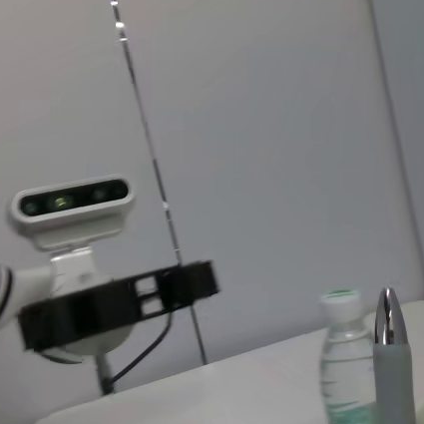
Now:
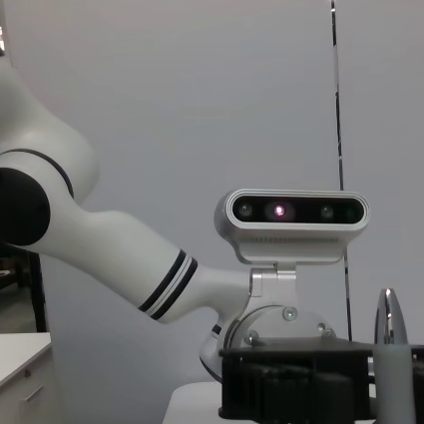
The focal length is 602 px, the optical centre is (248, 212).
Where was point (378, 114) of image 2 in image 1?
[187, 122]
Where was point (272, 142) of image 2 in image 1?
[92, 161]
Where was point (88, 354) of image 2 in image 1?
out of view
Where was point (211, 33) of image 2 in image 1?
[10, 64]
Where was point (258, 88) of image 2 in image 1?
[68, 111]
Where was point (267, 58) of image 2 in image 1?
[72, 82]
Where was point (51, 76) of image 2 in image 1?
out of view
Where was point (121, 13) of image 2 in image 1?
out of view
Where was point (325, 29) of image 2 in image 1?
[123, 50]
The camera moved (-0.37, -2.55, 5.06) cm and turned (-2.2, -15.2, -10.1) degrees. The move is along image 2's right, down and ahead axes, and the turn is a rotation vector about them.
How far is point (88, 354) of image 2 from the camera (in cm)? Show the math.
Same point in image 1: out of view, so can't triangulate
Depth by eye ~ 80.9 cm
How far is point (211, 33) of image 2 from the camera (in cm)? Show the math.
Same point in image 1: (10, 64)
Lens distortion: small
With the camera's turn undone = (10, 64) rotated by (2.2, 15.2, 10.1) degrees = (208, 25)
Shift in y = 25 - 33 = -8 px, too small to triangulate
Depth by eye ~ 76.5 cm
